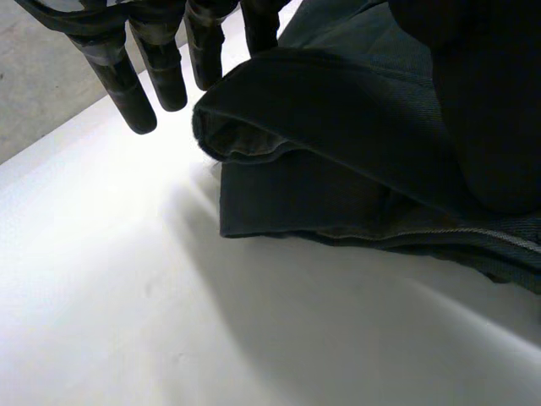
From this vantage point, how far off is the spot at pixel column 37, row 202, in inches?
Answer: I'd estimate 13.4 in.
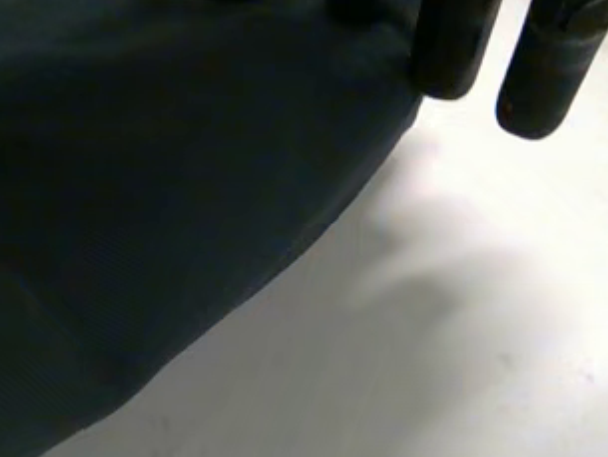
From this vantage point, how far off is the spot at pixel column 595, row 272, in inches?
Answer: I'd estimate 9.4 in.
